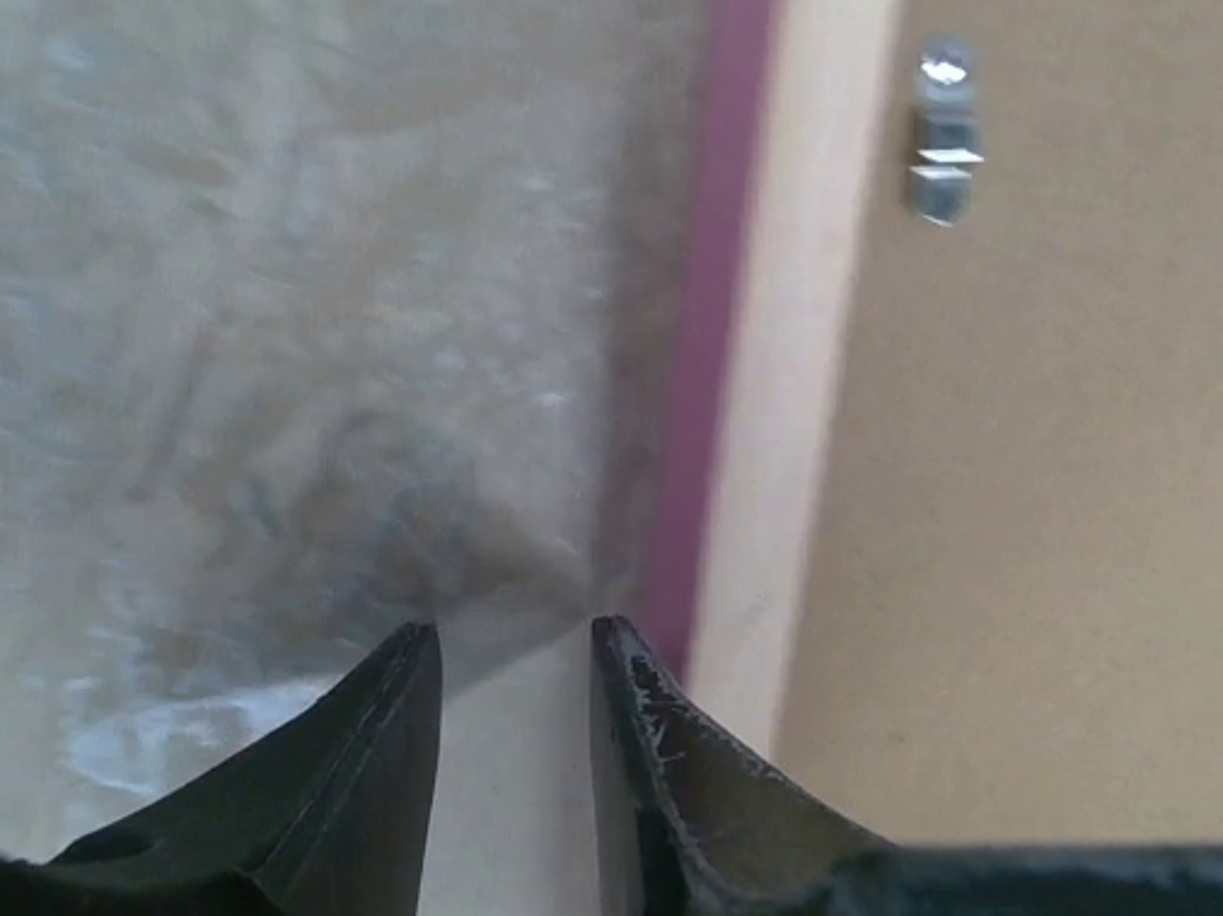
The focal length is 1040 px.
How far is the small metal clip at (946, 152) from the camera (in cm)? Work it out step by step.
Physical size ≈ 2.5 cm
Endpoints: (943, 223), (952, 40)
Size in the image = √((952 - 943)² + (223 - 40)²) = 183 px
Depth = focal length · physical size / size in the image = 1040 · 2.5 / 183 = 14.2 cm
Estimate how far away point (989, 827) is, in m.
0.198
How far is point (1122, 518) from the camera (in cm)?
18.0
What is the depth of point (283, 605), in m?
0.143
